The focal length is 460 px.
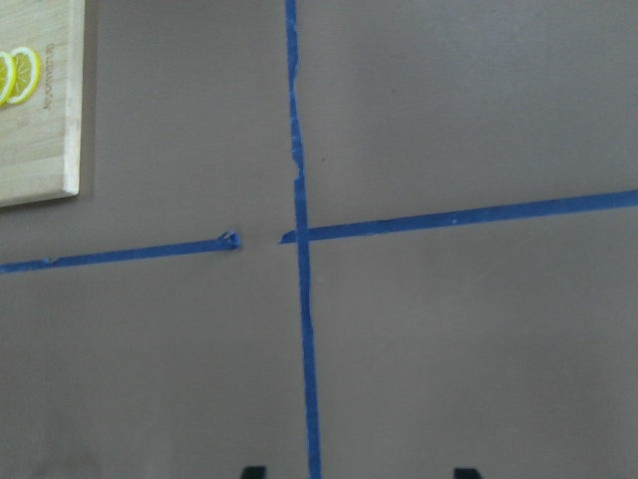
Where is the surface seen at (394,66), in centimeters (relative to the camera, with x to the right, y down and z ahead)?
(5.6, -12.9, 34.7)

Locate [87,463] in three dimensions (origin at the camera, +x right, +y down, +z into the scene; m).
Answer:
(-0.207, 0.201, 0.409)

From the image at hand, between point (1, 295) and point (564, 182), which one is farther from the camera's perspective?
point (1, 295)

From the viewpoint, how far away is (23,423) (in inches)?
17.34

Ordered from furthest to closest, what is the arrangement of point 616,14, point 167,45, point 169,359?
1. point 167,45
2. point 169,359
3. point 616,14

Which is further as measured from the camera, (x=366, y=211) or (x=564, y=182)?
(x=366, y=211)

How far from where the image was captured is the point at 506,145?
314 mm

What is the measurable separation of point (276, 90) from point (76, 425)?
34.8 centimetres

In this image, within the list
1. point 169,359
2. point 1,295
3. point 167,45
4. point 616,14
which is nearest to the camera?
point 616,14

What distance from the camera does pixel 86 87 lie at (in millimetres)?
457

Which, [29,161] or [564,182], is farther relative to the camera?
[29,161]

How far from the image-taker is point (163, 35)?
1.410 feet

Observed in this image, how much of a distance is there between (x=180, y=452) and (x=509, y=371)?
265 mm

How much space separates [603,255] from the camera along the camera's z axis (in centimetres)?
28.7

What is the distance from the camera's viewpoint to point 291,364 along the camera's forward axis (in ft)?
1.152

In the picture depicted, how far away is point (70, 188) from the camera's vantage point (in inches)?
17.23

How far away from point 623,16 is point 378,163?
0.600ft

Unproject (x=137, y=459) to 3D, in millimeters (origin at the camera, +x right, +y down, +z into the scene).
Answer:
(-156, 188, 391)

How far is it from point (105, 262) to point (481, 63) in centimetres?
36.0

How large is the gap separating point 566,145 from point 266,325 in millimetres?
248

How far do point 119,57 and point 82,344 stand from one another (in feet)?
0.904

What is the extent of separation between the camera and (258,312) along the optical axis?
1.198 ft

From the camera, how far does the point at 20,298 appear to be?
459mm
